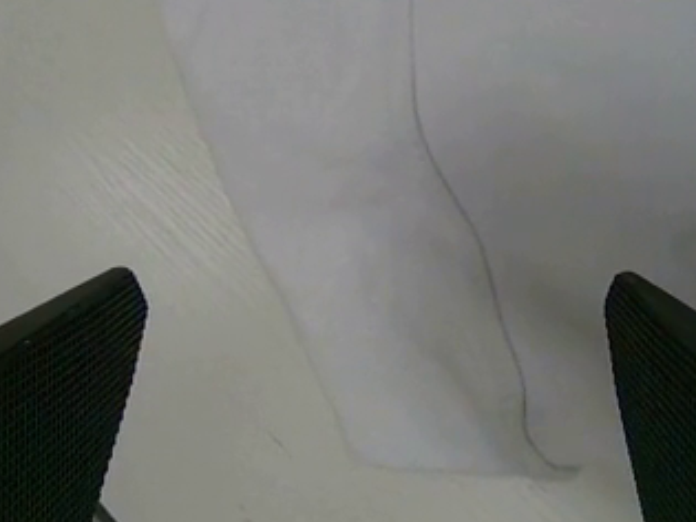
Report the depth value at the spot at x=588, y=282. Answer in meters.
About 0.197 meters.
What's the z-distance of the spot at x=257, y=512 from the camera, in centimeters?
About 34.5 centimeters.
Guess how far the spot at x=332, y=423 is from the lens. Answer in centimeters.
About 28.8 centimeters.
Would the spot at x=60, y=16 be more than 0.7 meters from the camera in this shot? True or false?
False.
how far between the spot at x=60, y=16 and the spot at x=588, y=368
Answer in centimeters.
About 21.6 centimeters.
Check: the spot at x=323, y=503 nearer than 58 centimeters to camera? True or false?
True.
